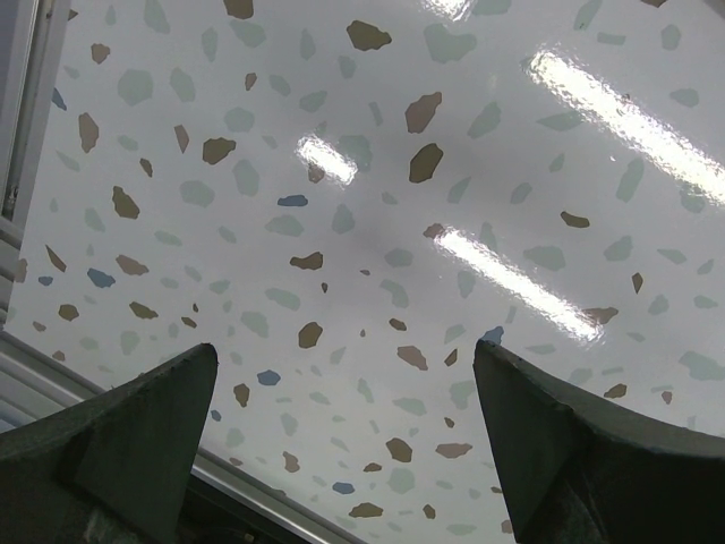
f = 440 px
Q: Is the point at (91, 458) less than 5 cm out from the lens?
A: no
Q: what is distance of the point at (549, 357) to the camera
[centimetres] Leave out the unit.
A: 23.8
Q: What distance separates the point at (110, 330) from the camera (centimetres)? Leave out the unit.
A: 29.0
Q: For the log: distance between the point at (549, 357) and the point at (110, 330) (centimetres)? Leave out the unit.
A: 27.4
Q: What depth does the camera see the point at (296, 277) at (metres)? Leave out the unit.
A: 0.247
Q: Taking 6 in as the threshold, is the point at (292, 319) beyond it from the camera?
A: yes
